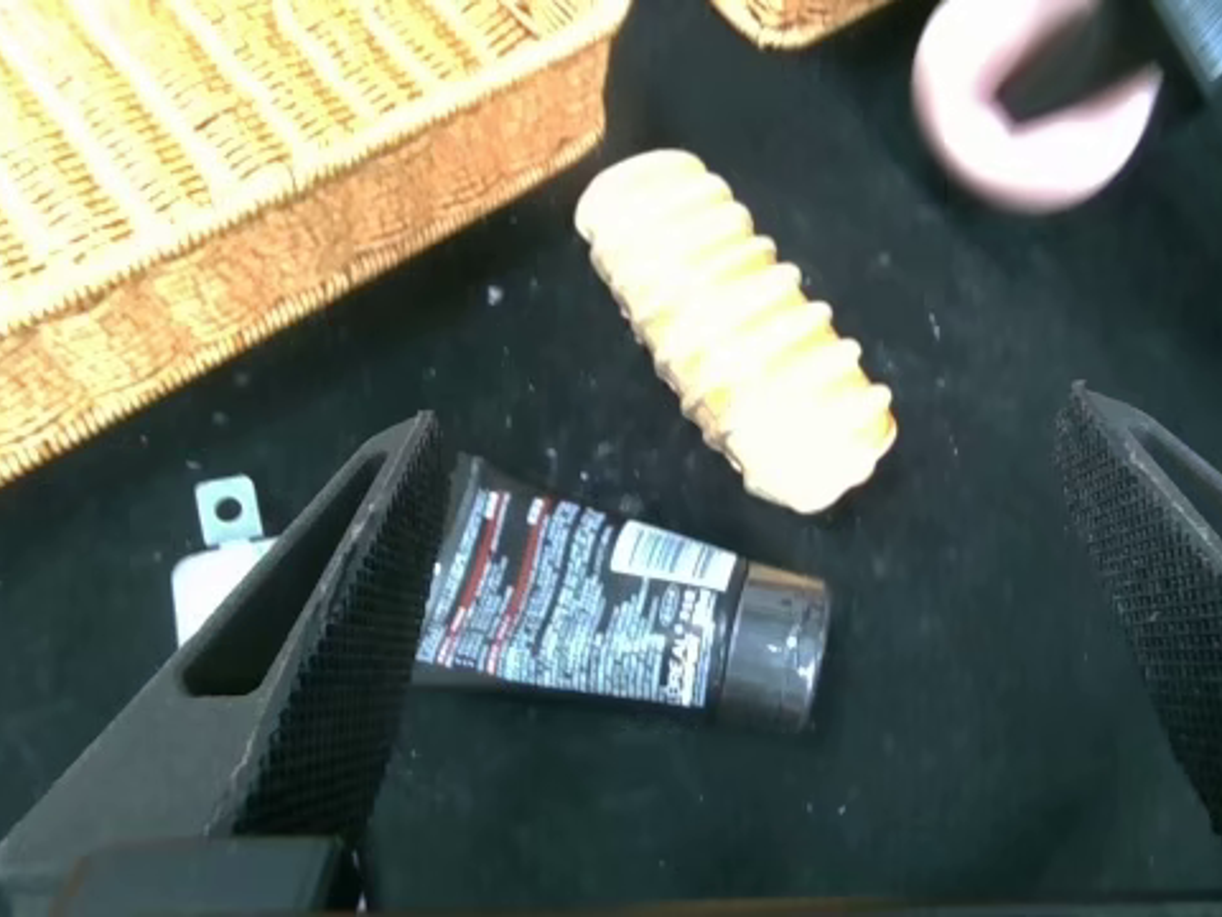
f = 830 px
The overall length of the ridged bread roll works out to 14.6 cm.
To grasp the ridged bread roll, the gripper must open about 6.2 cm.
